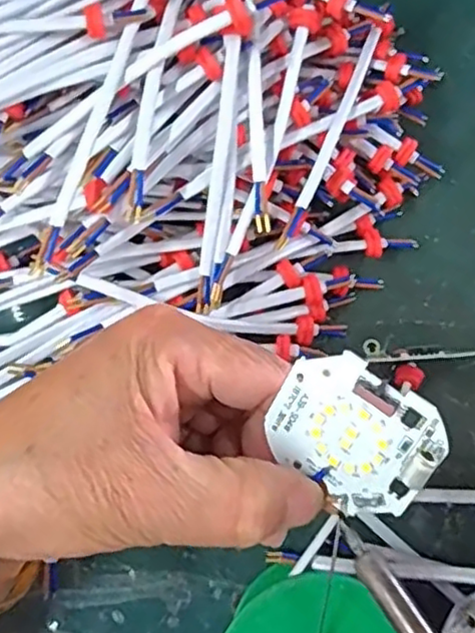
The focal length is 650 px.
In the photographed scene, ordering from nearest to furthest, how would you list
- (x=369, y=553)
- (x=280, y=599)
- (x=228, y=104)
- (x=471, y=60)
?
(x=369, y=553) < (x=280, y=599) < (x=228, y=104) < (x=471, y=60)

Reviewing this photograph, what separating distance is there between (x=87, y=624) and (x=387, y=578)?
16.1 centimetres

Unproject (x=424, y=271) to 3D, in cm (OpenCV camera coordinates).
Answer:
(8.9, -2.2, 30.5)

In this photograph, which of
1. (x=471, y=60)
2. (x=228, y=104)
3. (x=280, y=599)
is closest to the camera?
(x=280, y=599)

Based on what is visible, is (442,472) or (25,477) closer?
(25,477)

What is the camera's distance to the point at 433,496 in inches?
10.93

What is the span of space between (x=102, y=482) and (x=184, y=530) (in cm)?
2.5

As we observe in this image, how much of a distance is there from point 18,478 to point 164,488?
0.127 ft

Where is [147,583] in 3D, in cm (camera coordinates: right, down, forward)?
(-3.7, 11.0, 29.1)

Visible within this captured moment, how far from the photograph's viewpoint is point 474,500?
0.902ft

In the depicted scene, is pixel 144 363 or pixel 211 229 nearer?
pixel 144 363

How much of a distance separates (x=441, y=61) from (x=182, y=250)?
0.171m

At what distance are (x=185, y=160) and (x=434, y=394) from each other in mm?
151

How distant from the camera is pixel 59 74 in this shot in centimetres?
24.5

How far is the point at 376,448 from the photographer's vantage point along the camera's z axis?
18.7cm

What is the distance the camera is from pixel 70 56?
9.69 inches

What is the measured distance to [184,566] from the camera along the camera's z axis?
29.2 cm

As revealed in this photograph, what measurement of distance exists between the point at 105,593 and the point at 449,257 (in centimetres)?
21.2

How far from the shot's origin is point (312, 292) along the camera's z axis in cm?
28.8

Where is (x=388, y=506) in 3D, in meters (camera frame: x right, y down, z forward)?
(0.044, 0.054, 0.192)

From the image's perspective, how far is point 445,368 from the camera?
0.295m

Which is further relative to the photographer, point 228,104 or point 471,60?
point 471,60

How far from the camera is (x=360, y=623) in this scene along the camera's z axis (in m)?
0.216
